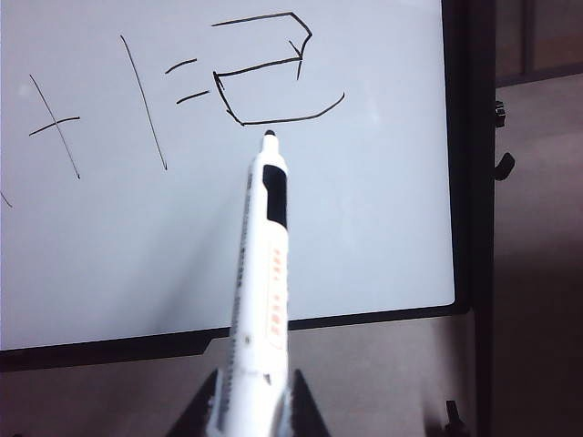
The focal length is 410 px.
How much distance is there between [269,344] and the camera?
0.325ft

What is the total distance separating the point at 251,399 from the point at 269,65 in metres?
0.323

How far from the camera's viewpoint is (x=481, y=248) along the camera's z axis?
0.428 m

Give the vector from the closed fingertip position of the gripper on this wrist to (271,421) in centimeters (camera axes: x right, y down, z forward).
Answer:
(0.4, 0.6, -0.8)

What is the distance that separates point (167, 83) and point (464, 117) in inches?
10.51

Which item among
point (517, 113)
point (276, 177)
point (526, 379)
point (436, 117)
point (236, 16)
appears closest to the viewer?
point (276, 177)

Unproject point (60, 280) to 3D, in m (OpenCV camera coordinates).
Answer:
(-0.296, 0.080, 0.523)

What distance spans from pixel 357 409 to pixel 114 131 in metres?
1.057

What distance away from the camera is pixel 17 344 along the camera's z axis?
1.961 ft

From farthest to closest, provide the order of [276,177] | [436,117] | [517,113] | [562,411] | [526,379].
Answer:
1. [517,113]
2. [526,379]
3. [562,411]
4. [436,117]
5. [276,177]

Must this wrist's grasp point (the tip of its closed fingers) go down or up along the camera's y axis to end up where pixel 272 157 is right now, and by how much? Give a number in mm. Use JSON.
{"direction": "up", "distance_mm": 59}

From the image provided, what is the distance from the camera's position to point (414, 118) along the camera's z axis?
378 millimetres

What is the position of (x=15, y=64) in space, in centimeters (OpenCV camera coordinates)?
(-25.8, -14.0, 37.9)

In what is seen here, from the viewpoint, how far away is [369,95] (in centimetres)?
37.0

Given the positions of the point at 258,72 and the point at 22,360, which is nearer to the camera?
the point at 258,72

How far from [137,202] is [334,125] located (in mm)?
229

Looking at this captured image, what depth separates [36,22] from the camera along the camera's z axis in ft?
1.173

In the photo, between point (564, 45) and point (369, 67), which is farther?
point (564, 45)

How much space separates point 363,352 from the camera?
1341 mm

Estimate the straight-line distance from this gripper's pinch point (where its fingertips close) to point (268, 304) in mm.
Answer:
19

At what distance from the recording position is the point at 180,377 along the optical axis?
143.8 cm

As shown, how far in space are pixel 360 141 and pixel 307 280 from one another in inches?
7.25

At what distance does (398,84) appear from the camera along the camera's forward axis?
1.192ft

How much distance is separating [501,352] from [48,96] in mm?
1285

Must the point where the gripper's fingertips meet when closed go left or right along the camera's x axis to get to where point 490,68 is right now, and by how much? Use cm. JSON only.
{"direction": "right", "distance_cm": 16.4}

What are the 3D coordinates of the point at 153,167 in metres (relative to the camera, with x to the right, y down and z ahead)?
(-0.147, -0.052, 0.426)

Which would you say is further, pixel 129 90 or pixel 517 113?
pixel 517 113
